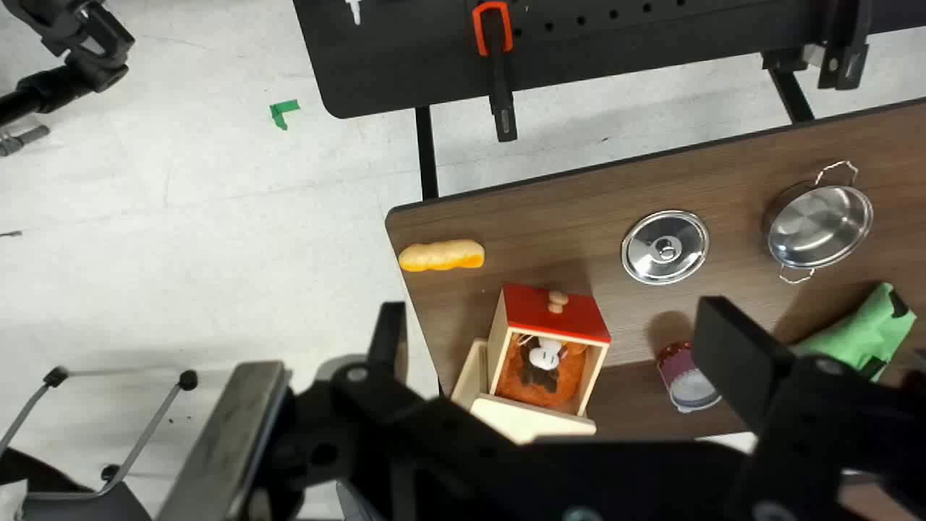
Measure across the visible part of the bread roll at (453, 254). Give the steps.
Actual span: about 10.6 cm
Opposite edges: (397, 259), (485, 252)
Apparent span = sqrt((485 - 397)^2 + (259 - 252)^2) = 88 px
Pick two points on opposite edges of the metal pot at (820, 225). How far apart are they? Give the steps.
Actual span: about 9.3 cm
Opposite edges: (797, 185), (839, 260)
Apparent span = sqrt((839 - 797)^2 + (260 - 185)^2) = 86 px
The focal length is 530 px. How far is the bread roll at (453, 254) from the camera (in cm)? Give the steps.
Depth = focal length * actual span / apparent span = 530 * 10.6 / 88 = 63.8 cm
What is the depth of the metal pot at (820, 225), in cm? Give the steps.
Depth = focal length * actual span / apparent span = 530 * 9.3 / 86 = 57.3 cm
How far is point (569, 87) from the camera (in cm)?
121.4
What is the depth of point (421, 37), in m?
0.457
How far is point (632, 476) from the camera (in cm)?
8.6
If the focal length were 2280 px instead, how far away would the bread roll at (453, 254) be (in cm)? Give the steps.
Depth = focal length * actual span / apparent span = 2280 * 10.6 / 88 = 274.6 cm
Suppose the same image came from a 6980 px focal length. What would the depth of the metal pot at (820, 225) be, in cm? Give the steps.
Depth = focal length * actual span / apparent span = 6980 * 9.3 / 86 = 754.8 cm
